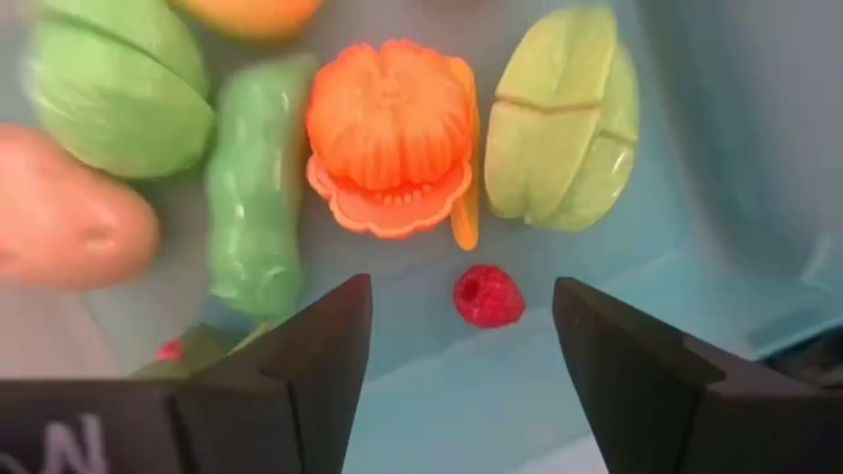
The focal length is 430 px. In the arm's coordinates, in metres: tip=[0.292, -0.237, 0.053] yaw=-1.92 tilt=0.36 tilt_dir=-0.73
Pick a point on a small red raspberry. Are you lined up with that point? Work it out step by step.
Small red raspberry: pixel (488, 296)
Where the gripper would land: (425, 276)
Offset right in the picture ~ 0.021 m
Offset up in the picture ~ -0.006 m
Picture right, in the arm's axes = (cos(yaw), sin(yaw)) = (cos(-1.92), sin(-1.92)) = (-0.342, -0.940)
Picture up, in the arm's axes = (-sin(yaw), cos(yaw)) = (0.940, -0.342)
Move = offset right * picture right + offset up * picture up = 0.021 * (-0.342, -0.940) + (-0.006) * (0.940, -0.342) = (-0.013, -0.018) m
Target = tip + move = (0.292, -0.237) + (-0.013, -0.018) = (0.279, -0.255) m
Length of the move = sqrt((-0.013)**2 + (-0.018)**2) = 0.022 m
Lined up (within 0.02 m)? 0.022 >= 0.02, so no
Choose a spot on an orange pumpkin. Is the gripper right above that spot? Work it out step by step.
Orange pumpkin: pixel (391, 132)
Where the gripper would land: (425, 276)
Offset right in the picture ~ -0.016 m
Offset up in the picture ~ 0.047 m
Picture right, in the arm's axes = (cos(yaw), sin(yaw)) = (cos(-1.92), sin(-1.92)) = (-0.342, -0.940)
Picture up, in the arm's axes = (-sin(yaw), cos(yaw)) = (0.940, -0.342)
Move = offset right * picture right + offset up * picture up = -0.016 * (-0.342, -0.940) + 0.047 * (0.940, -0.342) = (0.050, -0.001) m
Target = tip + move = (0.292, -0.237) + (0.050, -0.001) = (0.342, -0.238) m
Length of the move = sqrt(0.050**2 + (-0.001)**2) = 0.050 m
Lined up (within 0.02 m)? 0.050 >= 0.02, so no
